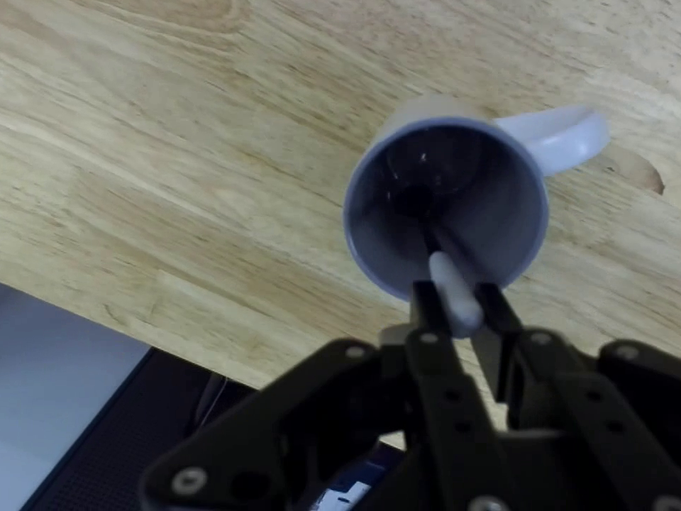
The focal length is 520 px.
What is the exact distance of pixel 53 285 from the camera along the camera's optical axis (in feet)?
1.36

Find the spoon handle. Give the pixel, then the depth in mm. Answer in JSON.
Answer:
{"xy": [451, 288], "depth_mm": 163}

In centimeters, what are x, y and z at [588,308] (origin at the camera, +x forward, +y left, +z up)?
(36.1, -17.6, -3.7)

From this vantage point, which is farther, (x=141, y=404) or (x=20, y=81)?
(x=141, y=404)

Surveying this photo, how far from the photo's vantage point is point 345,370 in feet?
0.37

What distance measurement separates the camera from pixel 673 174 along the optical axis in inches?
12.42

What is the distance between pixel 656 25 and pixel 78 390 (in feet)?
3.53

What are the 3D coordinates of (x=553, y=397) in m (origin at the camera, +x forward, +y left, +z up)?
(0.098, -0.041, -0.027)

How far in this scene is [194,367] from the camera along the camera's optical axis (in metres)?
1.17

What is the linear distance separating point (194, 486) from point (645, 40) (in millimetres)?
324

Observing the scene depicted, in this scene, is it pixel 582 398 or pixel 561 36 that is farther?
pixel 561 36

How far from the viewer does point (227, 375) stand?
1.407 feet

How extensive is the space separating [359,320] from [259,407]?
29.2 cm

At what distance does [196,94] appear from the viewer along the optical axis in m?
0.34

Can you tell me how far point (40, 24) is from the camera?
33.1 cm

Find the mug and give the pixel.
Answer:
(483, 187)

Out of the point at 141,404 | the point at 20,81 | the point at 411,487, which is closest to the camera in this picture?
the point at 411,487

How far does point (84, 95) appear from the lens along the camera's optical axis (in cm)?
34.5

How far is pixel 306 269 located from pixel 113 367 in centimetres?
87.6
